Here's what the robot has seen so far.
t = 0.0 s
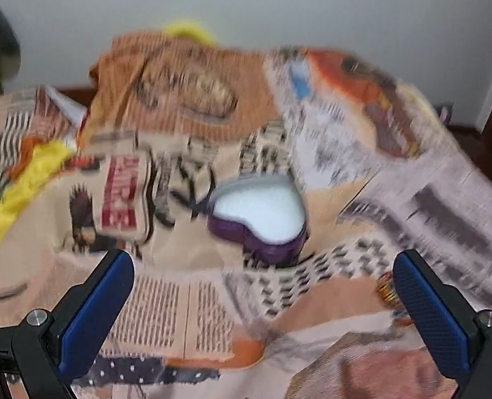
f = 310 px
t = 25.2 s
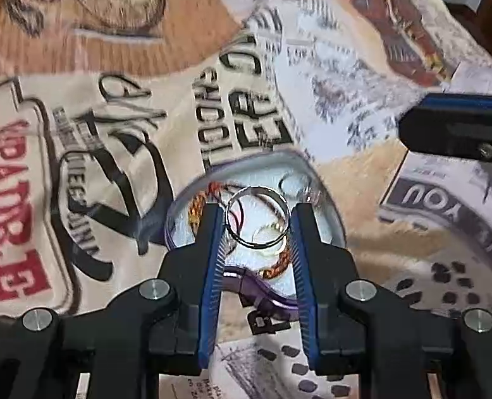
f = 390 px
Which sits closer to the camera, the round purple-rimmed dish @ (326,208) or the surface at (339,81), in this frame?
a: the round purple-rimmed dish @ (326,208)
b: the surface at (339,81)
a
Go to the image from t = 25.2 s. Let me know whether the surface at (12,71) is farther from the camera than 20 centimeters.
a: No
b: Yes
b
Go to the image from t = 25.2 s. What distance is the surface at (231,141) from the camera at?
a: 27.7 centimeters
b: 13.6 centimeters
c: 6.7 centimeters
a
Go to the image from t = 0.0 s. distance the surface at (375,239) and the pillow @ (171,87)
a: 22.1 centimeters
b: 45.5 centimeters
b
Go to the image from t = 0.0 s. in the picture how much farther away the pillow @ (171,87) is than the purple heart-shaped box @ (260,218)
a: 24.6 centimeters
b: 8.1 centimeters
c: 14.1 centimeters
a
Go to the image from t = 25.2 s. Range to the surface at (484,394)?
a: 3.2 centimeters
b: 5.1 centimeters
b
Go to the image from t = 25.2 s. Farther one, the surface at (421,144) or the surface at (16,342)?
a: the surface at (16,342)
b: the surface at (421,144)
b
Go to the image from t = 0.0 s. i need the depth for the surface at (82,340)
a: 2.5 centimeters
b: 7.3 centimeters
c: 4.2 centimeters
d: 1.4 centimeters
b
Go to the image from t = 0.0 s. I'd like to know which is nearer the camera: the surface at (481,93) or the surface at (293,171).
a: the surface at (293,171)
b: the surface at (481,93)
a
